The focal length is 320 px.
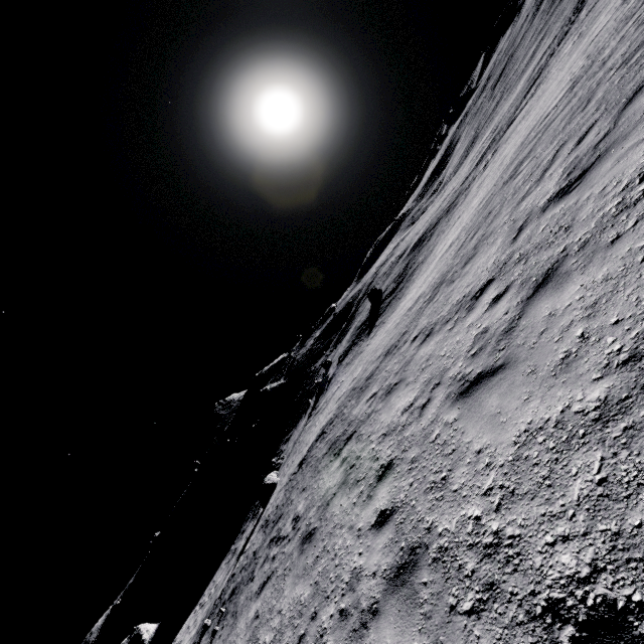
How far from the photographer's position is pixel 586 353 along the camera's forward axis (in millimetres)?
3027

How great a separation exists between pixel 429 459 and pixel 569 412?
7.17 feet

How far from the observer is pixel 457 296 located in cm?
820

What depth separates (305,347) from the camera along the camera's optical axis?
62.6 metres

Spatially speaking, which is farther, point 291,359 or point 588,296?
point 291,359

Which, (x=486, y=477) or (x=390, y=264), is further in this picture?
(x=390, y=264)

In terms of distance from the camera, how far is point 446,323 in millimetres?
7664

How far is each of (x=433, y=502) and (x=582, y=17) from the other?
28.4m

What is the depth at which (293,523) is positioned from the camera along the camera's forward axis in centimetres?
994

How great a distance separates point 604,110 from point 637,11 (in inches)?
218

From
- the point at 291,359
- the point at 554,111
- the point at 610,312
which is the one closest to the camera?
the point at 610,312

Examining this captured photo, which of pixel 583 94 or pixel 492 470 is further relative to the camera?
pixel 583 94

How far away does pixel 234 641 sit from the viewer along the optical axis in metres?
8.23

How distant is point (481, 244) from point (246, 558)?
16713 millimetres

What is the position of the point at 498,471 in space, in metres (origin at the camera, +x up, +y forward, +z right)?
(-1.47, 3.17, 1.74)

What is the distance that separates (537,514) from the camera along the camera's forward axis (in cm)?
250

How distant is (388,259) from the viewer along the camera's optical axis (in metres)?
42.0

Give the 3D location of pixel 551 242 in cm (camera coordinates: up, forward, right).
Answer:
(126, 506, 361)

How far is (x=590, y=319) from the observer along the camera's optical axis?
3248 millimetres

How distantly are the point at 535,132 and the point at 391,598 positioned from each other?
569 inches

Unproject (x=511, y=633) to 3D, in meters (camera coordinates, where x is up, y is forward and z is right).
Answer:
(-2.09, 2.16, 1.27)

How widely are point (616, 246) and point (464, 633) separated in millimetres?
4031

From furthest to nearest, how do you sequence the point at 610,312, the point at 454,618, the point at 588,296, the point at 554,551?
the point at 588,296 > the point at 610,312 > the point at 454,618 > the point at 554,551
